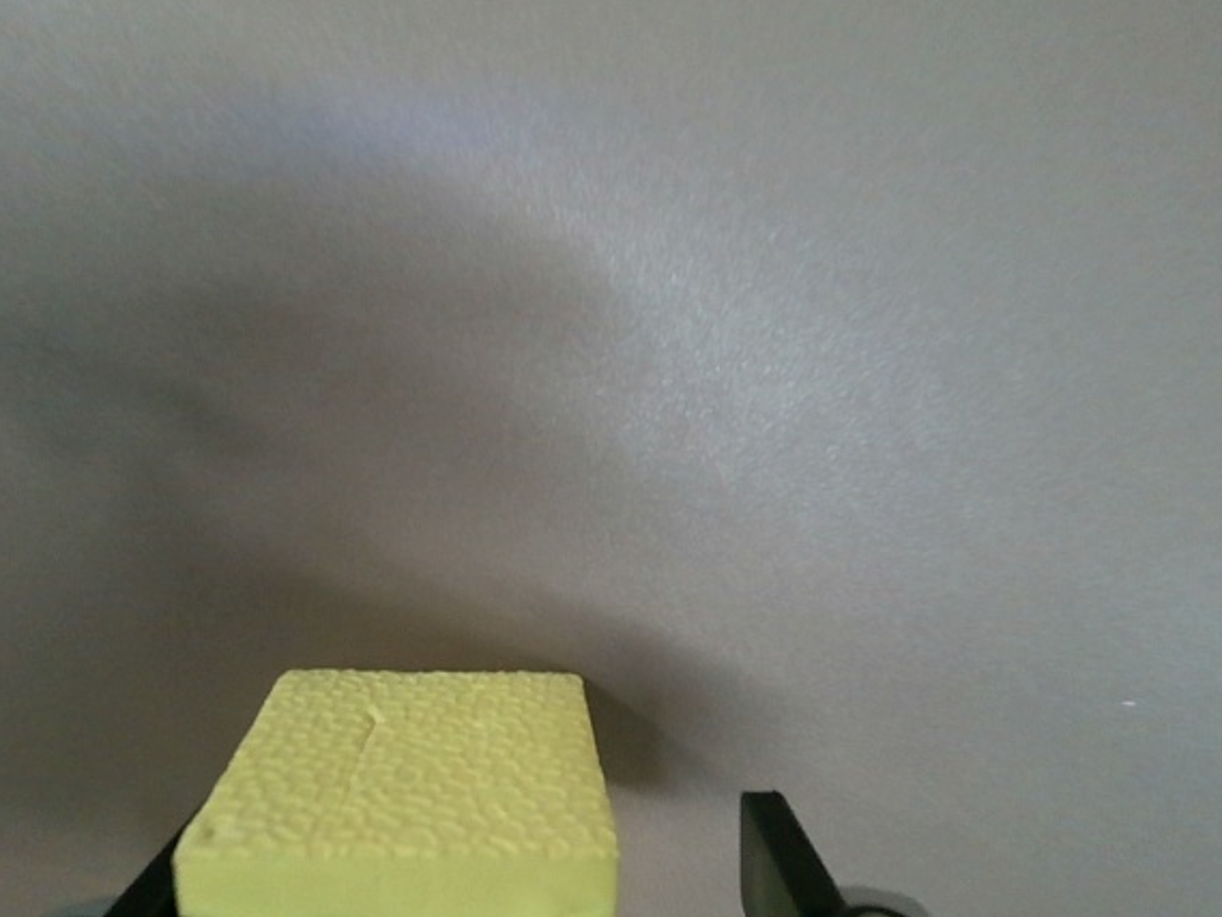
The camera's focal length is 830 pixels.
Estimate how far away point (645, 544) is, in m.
0.158
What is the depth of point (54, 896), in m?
0.167
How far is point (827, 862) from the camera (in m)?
0.176
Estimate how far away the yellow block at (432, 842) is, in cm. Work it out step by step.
Actual span ≈ 5.6 cm
Opposite edges: (181, 842), (615, 842)
Span in the image = 615 - 181 = 434 px
Distance from the camera = focal length * actual span / span in the image = 830 * 5.6 / 434 = 10.7 cm
